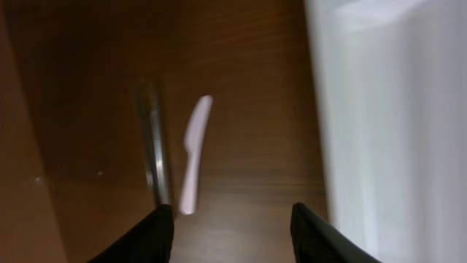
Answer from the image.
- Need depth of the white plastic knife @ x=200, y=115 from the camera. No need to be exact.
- 0.31 m
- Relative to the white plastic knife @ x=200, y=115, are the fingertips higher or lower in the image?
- Lower
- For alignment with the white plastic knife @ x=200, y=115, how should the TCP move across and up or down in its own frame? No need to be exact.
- Left by 0.04 m, then down by 0.05 m
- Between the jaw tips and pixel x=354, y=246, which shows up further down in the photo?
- Pixel x=354, y=246
